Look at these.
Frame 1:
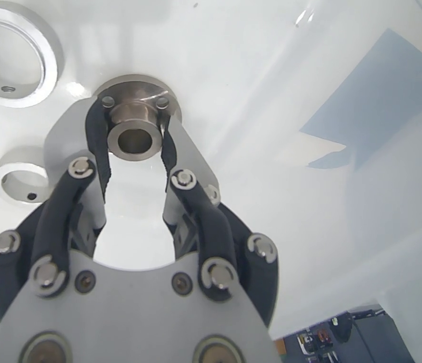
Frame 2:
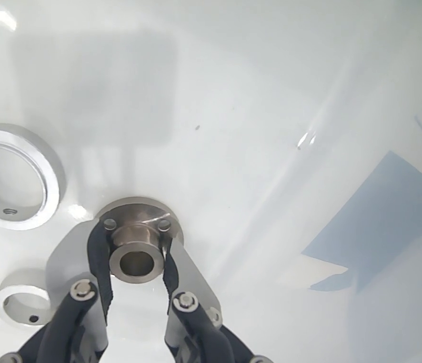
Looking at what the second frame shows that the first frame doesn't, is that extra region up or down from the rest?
up
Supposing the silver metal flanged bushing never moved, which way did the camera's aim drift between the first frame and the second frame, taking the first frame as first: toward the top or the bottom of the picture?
the top
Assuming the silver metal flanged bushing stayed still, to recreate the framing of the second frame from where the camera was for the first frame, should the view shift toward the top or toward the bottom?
toward the top
